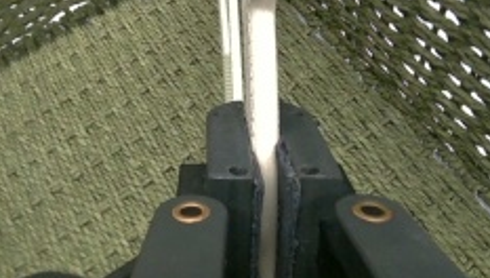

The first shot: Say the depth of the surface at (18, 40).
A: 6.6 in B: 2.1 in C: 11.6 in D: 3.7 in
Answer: C: 11.6 in
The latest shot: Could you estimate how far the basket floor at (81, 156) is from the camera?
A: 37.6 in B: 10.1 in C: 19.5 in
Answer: B: 10.1 in
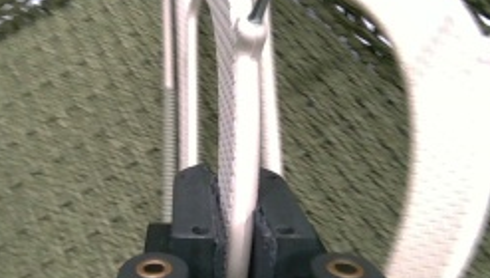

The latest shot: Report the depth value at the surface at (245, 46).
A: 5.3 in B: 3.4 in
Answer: B: 3.4 in
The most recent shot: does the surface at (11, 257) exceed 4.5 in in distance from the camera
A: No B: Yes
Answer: B: Yes
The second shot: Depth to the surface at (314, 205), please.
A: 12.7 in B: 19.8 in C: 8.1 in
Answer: C: 8.1 in
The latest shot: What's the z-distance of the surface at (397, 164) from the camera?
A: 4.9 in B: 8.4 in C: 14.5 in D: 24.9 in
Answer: B: 8.4 in
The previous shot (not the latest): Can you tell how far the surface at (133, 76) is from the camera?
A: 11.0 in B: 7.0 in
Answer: A: 11.0 in
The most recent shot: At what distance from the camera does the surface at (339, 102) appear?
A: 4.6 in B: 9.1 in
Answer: B: 9.1 in
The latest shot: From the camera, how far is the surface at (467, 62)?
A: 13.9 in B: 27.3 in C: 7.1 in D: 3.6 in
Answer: D: 3.6 in
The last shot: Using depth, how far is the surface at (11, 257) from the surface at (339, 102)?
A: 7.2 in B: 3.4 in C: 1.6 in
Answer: A: 7.2 in
